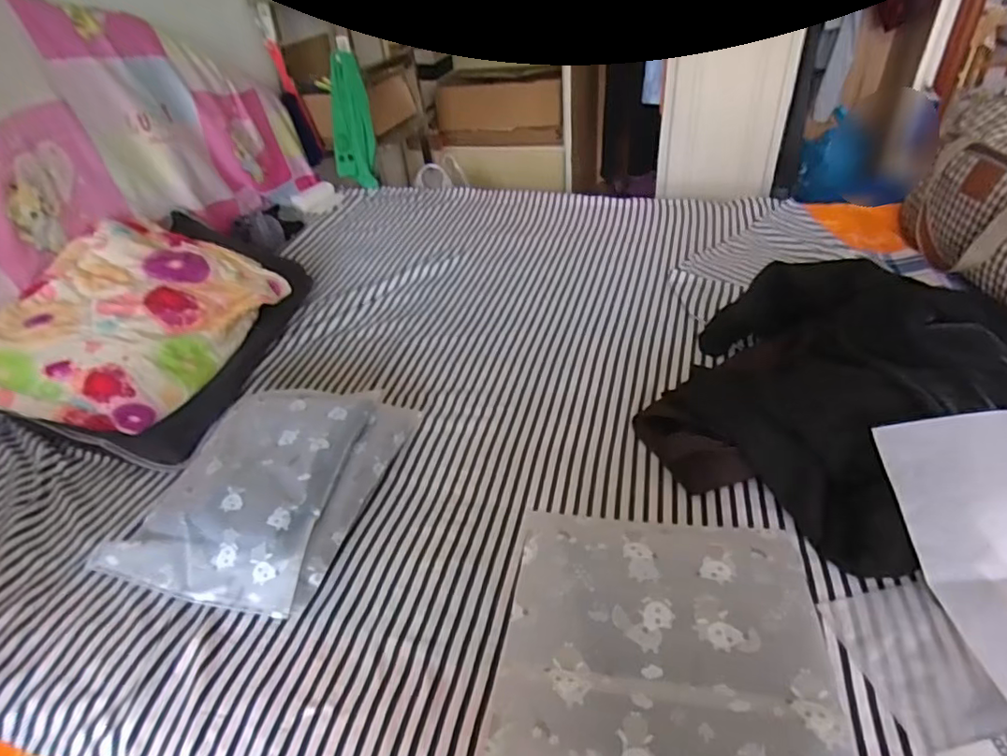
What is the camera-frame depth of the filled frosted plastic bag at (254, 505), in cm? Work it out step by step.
Opposite edges: (87, 565), (420, 417)
Real size across the line of sight ≈ 54.5 cm
Apparent size = √((420 - 87)² + (565 - 417)²) = 364 px
Focal length ≈ 570 px
Distance from the camera = focal length × real size / apparent size = 570 × 54.5 / 364 = 85.3 cm
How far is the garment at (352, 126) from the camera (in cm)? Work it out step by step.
Opposite edges: (346, 47), (358, 184)
Real size across the line of sight ≈ 39.9 cm
Apparent size = √((358 - 346)² + (184 - 47)²) = 138 px
Distance from the camera = focal length × real size / apparent size = 570 × 39.9 / 138 = 164.8 cm
